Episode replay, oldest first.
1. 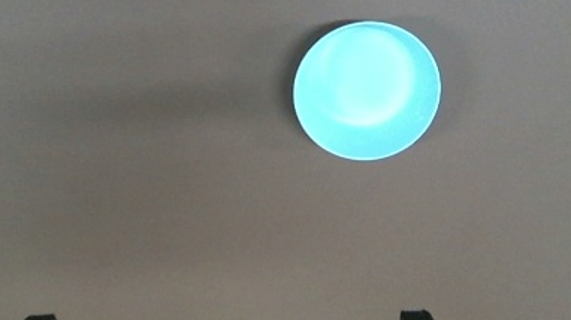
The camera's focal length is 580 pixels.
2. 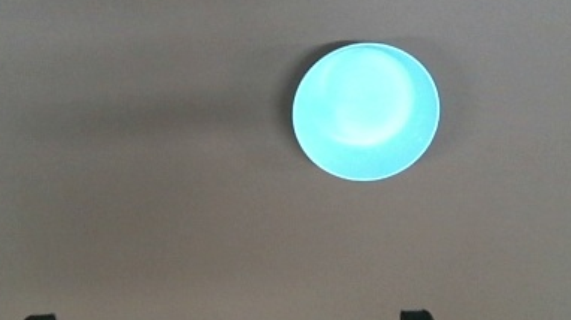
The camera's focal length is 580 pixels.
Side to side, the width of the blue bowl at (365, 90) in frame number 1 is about 12 centimeters.
